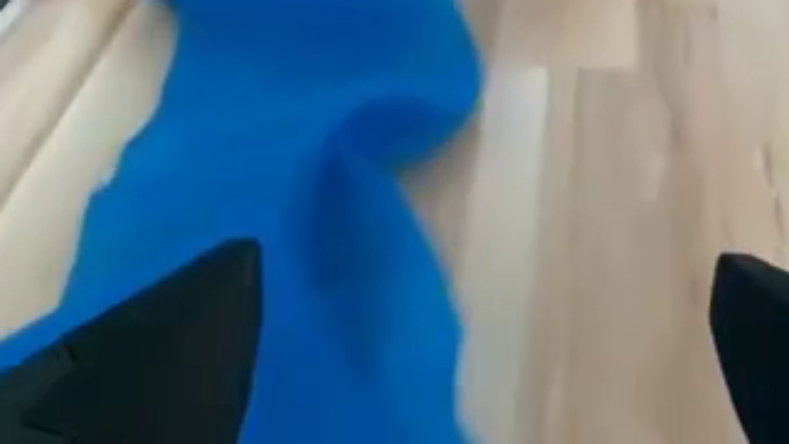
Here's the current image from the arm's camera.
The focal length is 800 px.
Does the extended centerline of the gripper come within 23 mm of the blue cloth at (324, 80)?
Options: No | Yes
No
Find the distance between the blue cloth at (324, 80) and the camera.
Options: 646 mm | 383 mm | 227 mm | 1090 mm
227 mm
